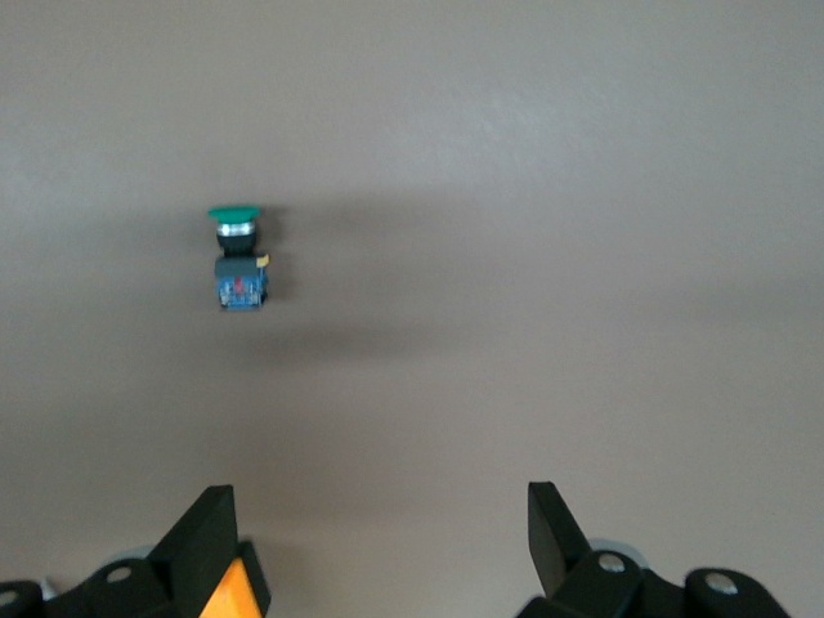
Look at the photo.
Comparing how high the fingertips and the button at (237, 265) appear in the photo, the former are lower.
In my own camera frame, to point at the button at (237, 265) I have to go up.
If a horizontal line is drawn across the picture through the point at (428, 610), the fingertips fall above it.
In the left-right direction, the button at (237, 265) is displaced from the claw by 5 in to the left.
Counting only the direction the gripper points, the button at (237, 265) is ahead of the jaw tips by 9 in.
